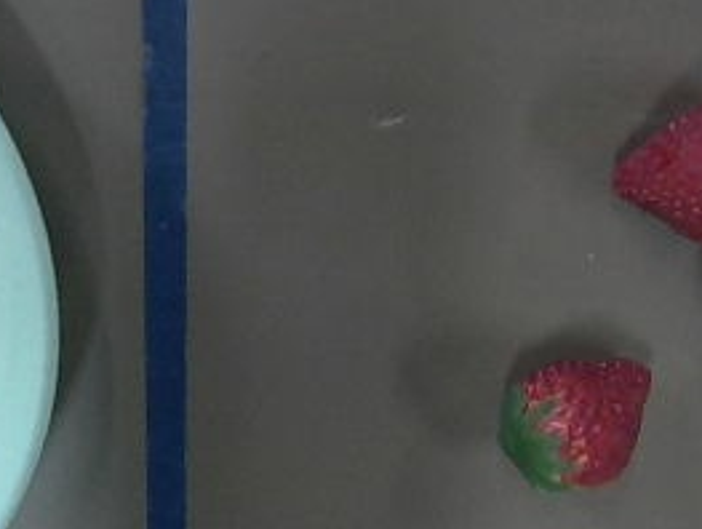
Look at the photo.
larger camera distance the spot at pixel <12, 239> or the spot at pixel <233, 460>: The spot at pixel <233, 460>.
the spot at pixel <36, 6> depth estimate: 27cm.
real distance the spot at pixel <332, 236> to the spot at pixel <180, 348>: 5cm.
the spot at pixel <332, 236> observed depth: 29cm.
